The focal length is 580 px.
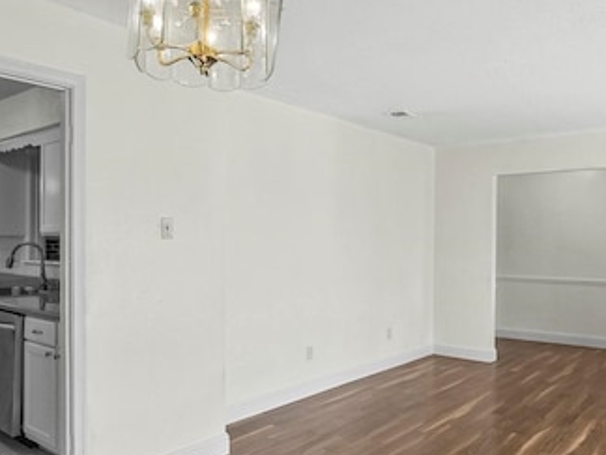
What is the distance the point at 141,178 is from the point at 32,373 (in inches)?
58.9

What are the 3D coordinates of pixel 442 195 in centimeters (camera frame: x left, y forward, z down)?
(-166, 665, -38)

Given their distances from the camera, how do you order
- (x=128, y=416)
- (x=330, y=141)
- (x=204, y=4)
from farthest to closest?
(x=330, y=141) > (x=128, y=416) > (x=204, y=4)

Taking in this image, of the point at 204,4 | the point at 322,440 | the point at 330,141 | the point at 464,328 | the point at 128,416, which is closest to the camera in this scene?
the point at 204,4

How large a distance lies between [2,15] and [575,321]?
693 centimetres

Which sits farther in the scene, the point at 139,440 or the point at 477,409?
the point at 477,409

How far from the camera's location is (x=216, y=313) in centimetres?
365

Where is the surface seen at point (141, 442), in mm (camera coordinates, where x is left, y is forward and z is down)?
(862, 3243, 1170)

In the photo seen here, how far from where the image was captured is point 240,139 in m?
4.46

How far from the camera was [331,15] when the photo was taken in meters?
2.90

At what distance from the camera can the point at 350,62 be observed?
364 centimetres

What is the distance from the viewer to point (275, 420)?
437 cm

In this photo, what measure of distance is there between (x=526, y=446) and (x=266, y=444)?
1718 millimetres

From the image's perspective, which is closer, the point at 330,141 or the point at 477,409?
the point at 477,409

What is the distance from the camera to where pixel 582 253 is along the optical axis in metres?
7.20

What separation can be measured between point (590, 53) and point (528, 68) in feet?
1.37

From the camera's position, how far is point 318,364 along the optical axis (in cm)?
516

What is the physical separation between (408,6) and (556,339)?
5.95m

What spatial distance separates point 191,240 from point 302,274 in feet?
5.42

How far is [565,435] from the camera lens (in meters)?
3.80

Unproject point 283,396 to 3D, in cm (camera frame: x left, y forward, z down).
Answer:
(14, 477, 138)

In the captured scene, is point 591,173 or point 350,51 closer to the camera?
point 350,51

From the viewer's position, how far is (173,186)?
11.2 ft
